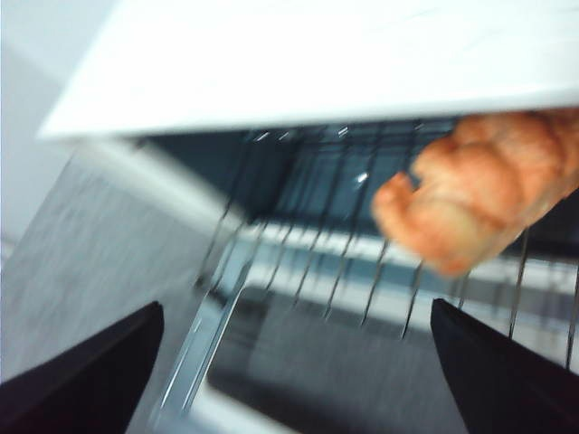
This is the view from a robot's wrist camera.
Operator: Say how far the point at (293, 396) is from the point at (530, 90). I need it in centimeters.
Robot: 27.1
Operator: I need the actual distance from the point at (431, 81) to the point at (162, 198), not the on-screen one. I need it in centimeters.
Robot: 24.7
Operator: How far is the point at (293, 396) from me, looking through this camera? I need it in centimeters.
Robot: 30.0
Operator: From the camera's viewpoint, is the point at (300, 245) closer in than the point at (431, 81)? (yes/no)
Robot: no
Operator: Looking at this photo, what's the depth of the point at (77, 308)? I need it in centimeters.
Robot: 48.4
